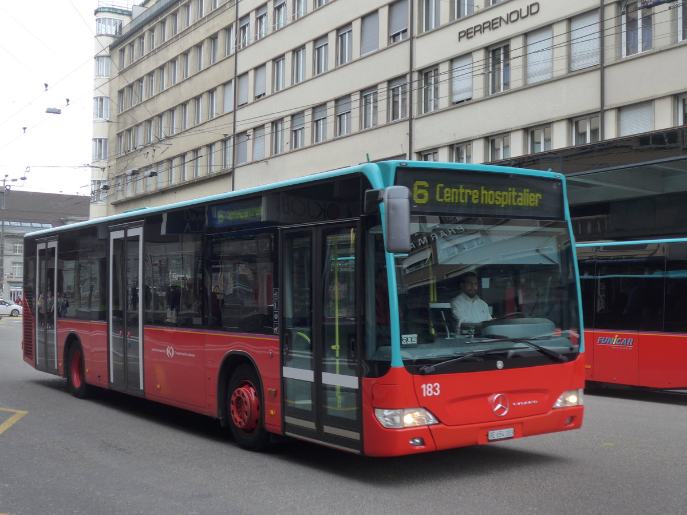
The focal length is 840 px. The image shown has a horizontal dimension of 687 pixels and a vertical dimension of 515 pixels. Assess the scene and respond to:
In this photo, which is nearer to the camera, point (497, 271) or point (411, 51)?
point (497, 271)

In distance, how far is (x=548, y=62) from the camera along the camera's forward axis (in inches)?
958

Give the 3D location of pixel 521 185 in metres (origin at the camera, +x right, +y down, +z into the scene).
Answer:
(1.64, -0.67, 7.77)

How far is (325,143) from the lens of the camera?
3372 cm

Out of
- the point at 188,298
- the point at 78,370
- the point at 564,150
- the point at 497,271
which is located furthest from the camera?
the point at 564,150

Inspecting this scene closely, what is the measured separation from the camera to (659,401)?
45.3 ft

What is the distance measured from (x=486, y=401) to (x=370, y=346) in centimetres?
117

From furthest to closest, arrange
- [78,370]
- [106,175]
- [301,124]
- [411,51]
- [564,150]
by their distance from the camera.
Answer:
[106,175] → [301,124] → [411,51] → [564,150] → [78,370]

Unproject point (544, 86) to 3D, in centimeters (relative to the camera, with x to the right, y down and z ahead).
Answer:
(581, -496, 2438)

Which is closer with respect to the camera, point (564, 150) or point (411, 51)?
point (564, 150)

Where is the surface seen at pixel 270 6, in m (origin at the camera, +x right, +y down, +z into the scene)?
(-3.34, -11.50, 38.50)

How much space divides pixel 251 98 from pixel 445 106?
1457 centimetres

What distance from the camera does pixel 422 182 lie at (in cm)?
718

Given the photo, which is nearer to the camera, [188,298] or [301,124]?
[188,298]

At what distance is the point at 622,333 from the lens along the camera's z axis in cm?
1403

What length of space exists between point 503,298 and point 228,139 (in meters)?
35.9

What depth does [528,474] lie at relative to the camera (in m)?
7.30

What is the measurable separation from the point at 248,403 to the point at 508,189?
3404mm

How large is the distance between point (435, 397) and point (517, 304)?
1.18 meters

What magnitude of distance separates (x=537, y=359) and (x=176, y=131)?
42.6 m

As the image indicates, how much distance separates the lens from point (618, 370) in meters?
14.1

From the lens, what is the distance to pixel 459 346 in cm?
707

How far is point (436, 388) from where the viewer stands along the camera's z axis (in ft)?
22.8
